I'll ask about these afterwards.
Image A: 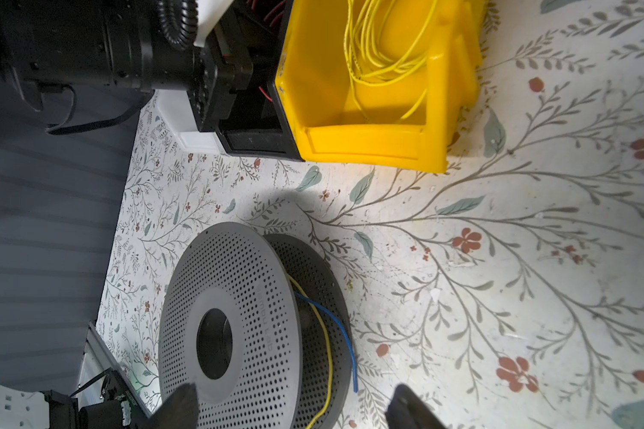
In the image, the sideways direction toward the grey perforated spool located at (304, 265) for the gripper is right.
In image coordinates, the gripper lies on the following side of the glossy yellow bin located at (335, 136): left.
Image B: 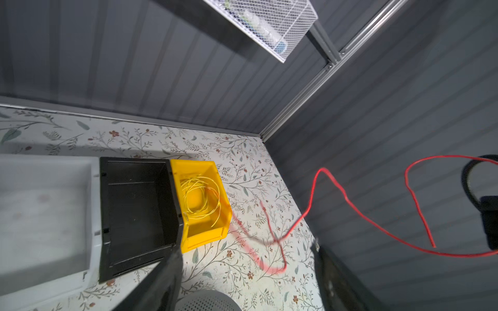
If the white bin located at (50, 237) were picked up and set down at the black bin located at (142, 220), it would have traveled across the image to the right.
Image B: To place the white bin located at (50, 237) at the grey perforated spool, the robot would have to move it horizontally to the right in the image.
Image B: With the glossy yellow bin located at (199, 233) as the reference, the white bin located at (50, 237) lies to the left in the picture.
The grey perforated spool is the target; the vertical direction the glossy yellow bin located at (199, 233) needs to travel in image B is down.
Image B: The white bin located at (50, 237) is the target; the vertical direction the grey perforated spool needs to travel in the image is up.
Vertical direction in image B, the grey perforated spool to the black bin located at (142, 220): up.
